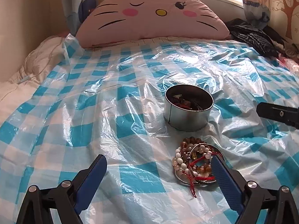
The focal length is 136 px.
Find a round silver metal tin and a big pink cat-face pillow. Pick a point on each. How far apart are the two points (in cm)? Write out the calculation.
Round silver metal tin: at (187, 112), depth ≈ 23.0 cm
Big pink cat-face pillow: at (154, 15), depth ≈ 67.4 cm
Offset across the image ≈ 64.7 cm
Depth offset = 67.4 - 23.0 = 44.4 cm
Straight-line distance = √(offset across the image² + depth offset²) = √(64.7² + 44.4²) = 78.5 cm
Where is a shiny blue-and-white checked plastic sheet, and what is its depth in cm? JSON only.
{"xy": [137, 107], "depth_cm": 28.7}
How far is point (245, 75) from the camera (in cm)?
40.6
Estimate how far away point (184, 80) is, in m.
0.377
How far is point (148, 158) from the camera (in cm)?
20.2
